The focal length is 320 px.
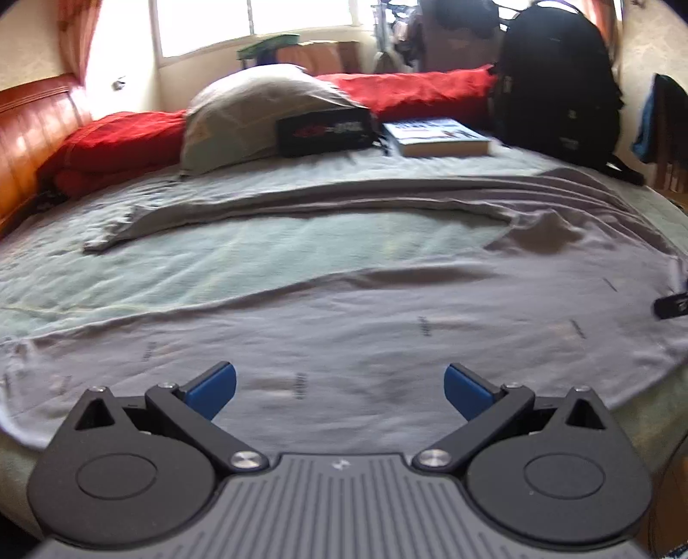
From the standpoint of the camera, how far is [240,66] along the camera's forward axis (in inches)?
72.87

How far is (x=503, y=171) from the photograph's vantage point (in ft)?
1.476

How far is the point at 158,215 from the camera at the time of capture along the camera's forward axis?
0.370 metres

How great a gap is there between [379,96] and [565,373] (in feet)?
2.901

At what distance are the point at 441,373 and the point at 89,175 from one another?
103.1 centimetres

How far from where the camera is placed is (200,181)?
555mm

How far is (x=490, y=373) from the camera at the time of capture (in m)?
0.167

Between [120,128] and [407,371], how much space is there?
111.6 centimetres

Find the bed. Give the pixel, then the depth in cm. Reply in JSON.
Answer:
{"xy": [215, 258], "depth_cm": 29.6}

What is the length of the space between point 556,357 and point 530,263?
10.6 centimetres

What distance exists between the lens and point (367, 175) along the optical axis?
0.463 meters

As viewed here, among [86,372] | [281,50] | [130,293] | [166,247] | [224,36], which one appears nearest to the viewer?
[86,372]

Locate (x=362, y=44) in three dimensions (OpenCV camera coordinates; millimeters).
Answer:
(150, -1634, 1665)

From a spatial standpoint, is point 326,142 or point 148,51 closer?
point 326,142

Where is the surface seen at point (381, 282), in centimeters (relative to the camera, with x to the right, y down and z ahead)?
(3.0, -0.6, 23.6)

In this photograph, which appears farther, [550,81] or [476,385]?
[550,81]

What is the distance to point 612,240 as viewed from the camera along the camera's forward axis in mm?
260

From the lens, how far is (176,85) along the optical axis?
1.883 metres
